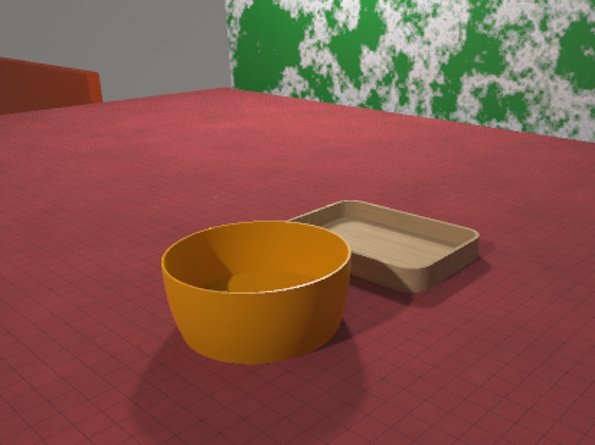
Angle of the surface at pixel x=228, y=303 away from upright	1°
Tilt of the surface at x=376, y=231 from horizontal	1°
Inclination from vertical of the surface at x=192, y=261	5°
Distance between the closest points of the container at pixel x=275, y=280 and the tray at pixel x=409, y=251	27 millimetres
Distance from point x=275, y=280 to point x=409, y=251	91 millimetres
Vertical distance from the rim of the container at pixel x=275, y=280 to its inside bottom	27 millimetres
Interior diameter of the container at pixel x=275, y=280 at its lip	82 millimetres
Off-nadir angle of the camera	70°
